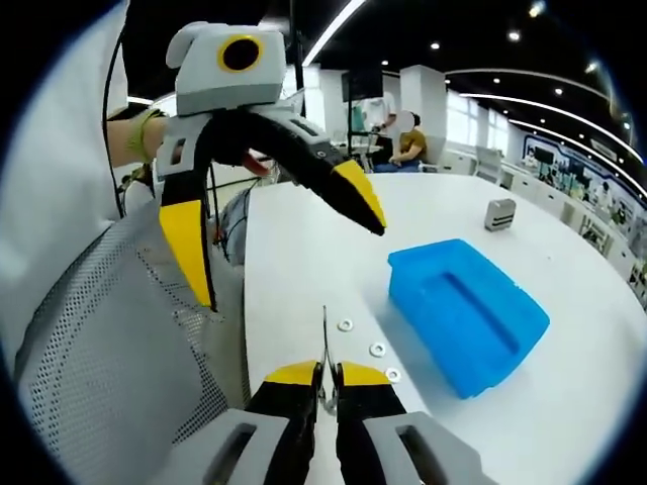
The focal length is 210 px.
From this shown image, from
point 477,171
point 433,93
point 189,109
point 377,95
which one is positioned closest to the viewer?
point 189,109

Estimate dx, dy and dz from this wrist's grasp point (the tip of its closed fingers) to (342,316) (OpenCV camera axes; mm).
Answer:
(13, 0, 97)

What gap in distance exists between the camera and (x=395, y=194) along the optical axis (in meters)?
0.564

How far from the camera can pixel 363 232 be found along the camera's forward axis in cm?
37.6

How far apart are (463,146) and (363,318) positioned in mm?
5715

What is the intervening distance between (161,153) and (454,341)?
24.0 cm

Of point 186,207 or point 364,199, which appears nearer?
point 186,207

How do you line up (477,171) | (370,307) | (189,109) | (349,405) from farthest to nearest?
(477,171), (370,307), (189,109), (349,405)

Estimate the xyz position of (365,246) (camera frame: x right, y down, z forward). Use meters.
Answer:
(0.063, -0.021, 0.338)

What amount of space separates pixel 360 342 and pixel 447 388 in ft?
0.317

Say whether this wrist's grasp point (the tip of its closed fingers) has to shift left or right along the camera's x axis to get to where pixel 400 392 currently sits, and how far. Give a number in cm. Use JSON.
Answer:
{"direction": "right", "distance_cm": 5.8}

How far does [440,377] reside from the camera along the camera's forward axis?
150mm

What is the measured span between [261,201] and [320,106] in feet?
13.193

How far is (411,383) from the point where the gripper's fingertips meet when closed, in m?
0.087

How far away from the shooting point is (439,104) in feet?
8.739

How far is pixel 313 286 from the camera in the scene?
0.264 m

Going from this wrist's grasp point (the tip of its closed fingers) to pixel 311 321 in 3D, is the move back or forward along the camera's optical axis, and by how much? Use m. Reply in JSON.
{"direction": "forward", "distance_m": 0.093}

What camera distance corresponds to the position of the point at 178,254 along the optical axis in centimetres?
7.4

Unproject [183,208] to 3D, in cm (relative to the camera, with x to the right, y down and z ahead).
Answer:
(-6.7, -2.4, 8.3)

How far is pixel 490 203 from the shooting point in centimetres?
35.5

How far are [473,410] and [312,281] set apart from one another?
0.773ft

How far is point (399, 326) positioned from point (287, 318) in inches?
4.69

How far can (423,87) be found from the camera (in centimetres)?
242.3

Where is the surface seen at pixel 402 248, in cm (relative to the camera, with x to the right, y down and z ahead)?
(12.3, -1.8, 32.8)

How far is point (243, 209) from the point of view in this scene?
0.786 m

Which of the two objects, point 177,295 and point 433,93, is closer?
point 177,295
